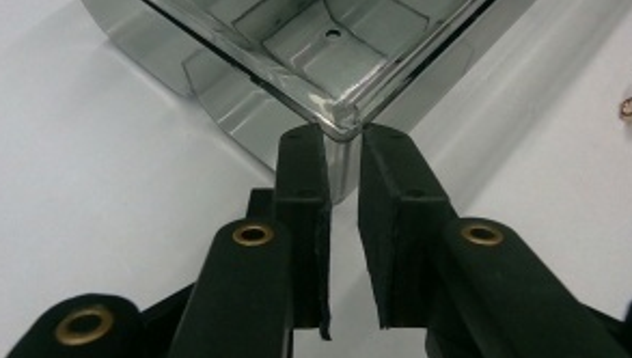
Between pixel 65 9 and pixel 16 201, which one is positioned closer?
pixel 16 201

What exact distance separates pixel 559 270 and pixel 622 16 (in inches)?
4.44

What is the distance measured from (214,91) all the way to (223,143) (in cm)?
2.1

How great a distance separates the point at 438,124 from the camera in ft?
0.520

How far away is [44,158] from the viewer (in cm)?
15.3

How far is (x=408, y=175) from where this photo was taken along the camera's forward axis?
0.273 feet

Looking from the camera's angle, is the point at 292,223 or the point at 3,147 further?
the point at 3,147

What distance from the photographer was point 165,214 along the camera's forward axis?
14.3 centimetres

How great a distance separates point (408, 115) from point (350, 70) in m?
0.042

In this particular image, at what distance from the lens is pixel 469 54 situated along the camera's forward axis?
0.146 m

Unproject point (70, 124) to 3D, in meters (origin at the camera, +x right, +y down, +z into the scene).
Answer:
(-0.085, -0.019, 0.160)

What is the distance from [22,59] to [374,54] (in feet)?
0.432

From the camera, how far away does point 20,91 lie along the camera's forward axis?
16.7cm

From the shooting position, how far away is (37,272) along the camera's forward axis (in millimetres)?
134

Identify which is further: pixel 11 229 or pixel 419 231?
pixel 11 229

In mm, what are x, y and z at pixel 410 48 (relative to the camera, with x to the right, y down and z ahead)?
(22, -31, 111)

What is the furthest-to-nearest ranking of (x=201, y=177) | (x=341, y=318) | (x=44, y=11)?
(x=44, y=11)
(x=201, y=177)
(x=341, y=318)

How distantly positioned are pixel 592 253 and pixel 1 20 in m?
0.228

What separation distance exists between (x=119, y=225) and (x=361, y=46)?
10.4 cm

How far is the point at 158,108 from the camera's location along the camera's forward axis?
16.3 centimetres

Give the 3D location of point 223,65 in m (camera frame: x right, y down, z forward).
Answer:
(-0.024, -0.030, 0.122)

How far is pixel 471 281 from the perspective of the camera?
6.2 centimetres

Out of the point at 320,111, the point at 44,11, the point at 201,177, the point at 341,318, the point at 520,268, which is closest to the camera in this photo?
the point at 520,268
